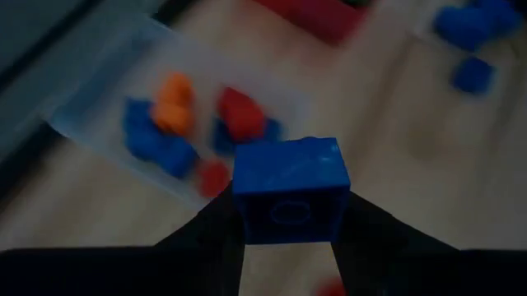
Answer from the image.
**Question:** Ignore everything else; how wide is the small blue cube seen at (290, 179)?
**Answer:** 31 mm

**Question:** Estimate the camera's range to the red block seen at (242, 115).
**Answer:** 232 mm

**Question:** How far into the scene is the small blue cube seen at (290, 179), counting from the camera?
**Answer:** 72 mm

